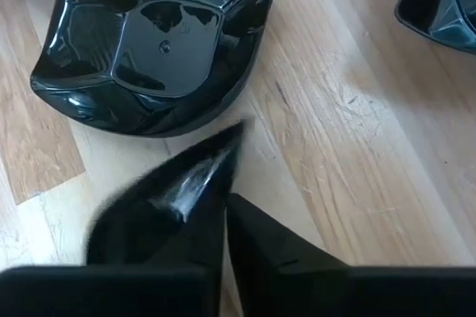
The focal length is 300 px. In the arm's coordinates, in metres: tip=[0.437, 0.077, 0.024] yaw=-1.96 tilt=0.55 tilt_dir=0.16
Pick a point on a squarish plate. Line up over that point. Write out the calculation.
Squarish plate: pixel (155, 55)
Spot straight below the gripper: (233, 201)
Offset right in the picture ≈ -0.032 m
Offset up in the picture ≈ 0.063 m
Picture right, in the arm's axes = (cos(yaw), sin(yaw)) = (cos(-1.96), sin(-1.96)) = (-0.379, -0.925)
Picture up, in the arm's axes = (-sin(yaw), cos(yaw)) = (0.925, -0.379)
Move = offset right · picture right + offset up · picture up = -0.032 · (-0.379, -0.925) + 0.063 · (0.925, -0.379) = (0.070, 0.006) m
New position = tip + move = (0.437, 0.077) + (0.070, 0.006) = (0.507, 0.083) m
Length of the move = √(0.070² + 0.006²) = 0.070 m
Lined up before moving (within 0.02 m)? 0.070 ≥ 0.02, so no
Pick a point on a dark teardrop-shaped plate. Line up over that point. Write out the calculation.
Dark teardrop-shaped plate: pixel (170, 202)
Spot straight below the gripper: (233, 201)
Offset right in the picture ≈ -0.022 m
Offset up in the picture ≈ -0.001 m
Picture right, in the arm's axes = (cos(yaw), sin(yaw)) = (cos(-1.96), sin(-1.96)) = (-0.379, -0.925)
Picture up, in the arm's axes = (-sin(yaw), cos(yaw)) = (0.925, -0.379)
Move = offset right · picture right + offset up · picture up = -0.022 · (-0.379, -0.925) + (-0.001) · (0.925, -0.379) = (0.007, 0.021) m
New position = tip + move = (0.437, 0.077) + (0.007, 0.021) = (0.444, 0.098) m
Length of the move = √(0.007² + 0.021²) = 0.022 m
Lined up before moving (within 0.02 m)? 0.022 ≥ 0.02, so no
